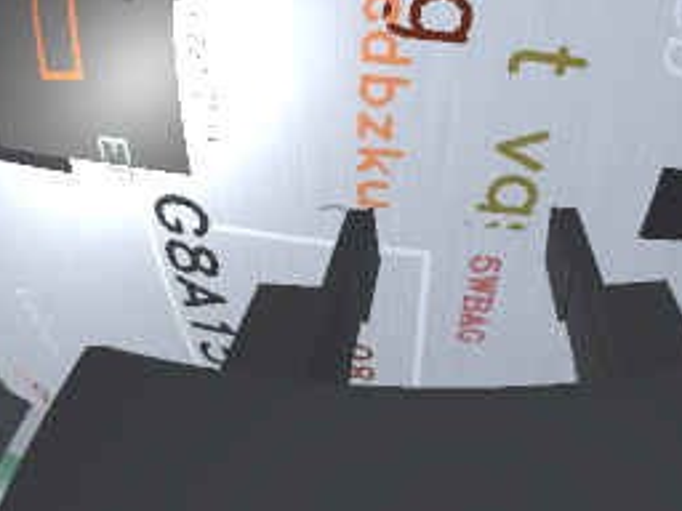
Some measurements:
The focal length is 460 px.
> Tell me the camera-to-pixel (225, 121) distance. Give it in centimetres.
Approx. 13.7 centimeters
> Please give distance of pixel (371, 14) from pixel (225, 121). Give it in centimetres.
Approx. 5.6 centimeters
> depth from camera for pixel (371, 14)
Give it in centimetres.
Approx. 10.7 centimeters
